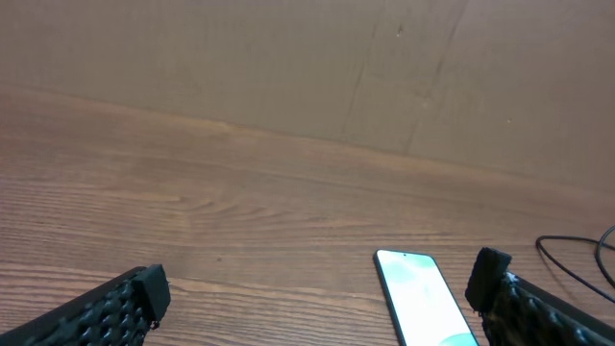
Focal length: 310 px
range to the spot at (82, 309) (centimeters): 6.7
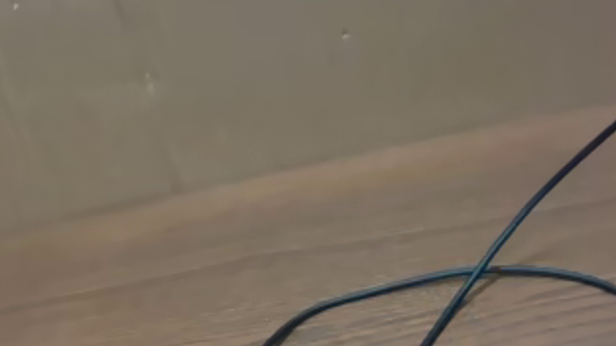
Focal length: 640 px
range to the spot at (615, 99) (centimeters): 60.7
